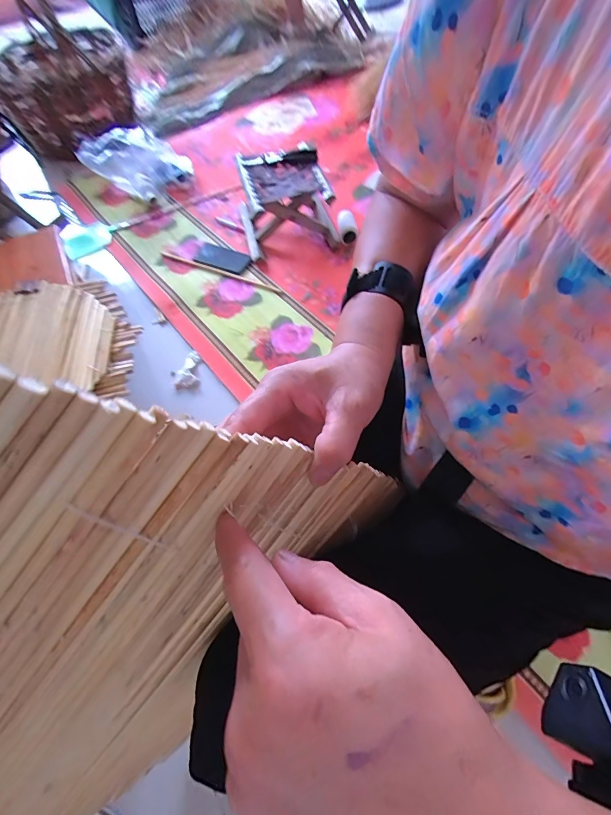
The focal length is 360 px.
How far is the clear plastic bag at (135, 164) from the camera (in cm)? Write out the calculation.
Edges: (84, 140), (165, 193)
True size ≈ 30.0 cm
Size in pixels = √((165 − 84)² + (193 − 140)²) = 97 px
Distance = focal length × true size ÷ size in pixels = 360 × 30.0 ÷ 97 = 111.3 cm
